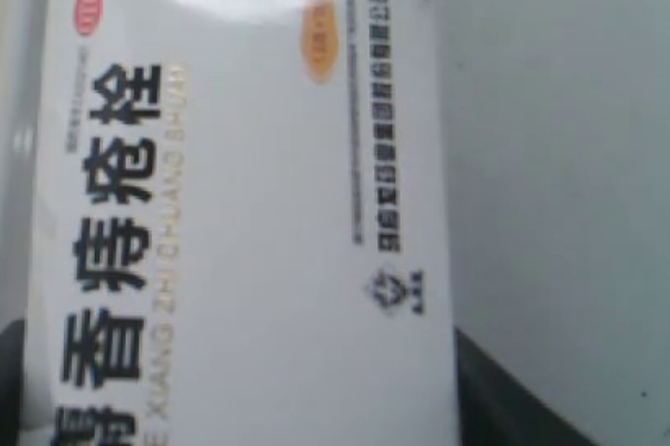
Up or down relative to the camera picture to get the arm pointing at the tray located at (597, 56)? up
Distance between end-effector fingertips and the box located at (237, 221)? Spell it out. three centimetres
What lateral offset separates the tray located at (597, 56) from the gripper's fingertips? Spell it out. right by nine centimetres
